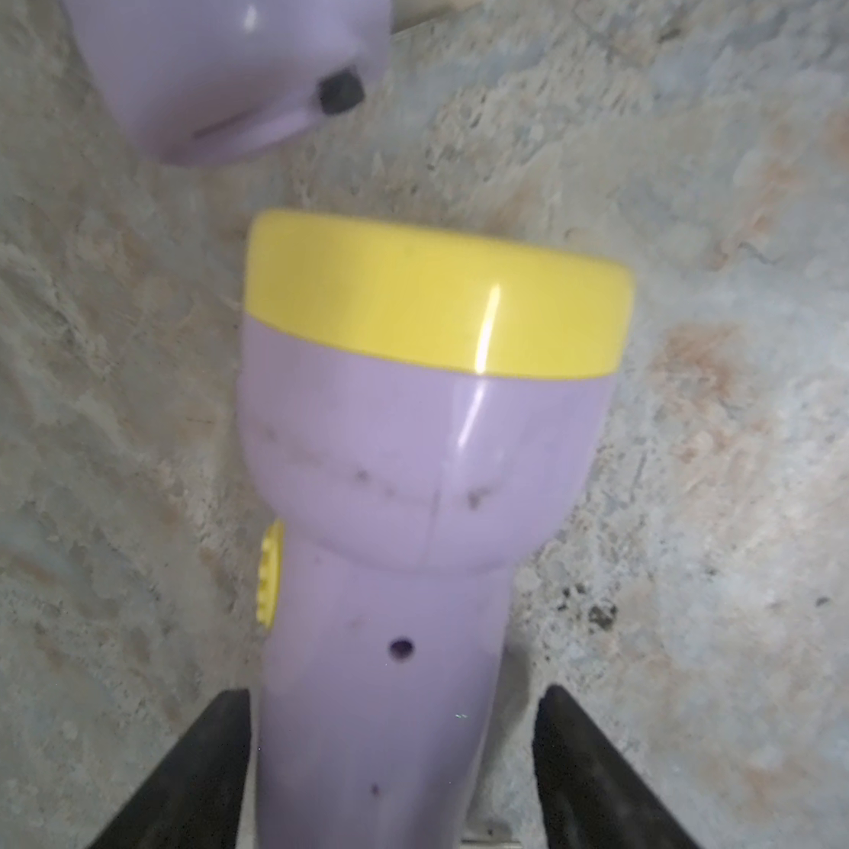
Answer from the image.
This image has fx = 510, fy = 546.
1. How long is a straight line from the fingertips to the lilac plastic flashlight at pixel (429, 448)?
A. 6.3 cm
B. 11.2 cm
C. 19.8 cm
A
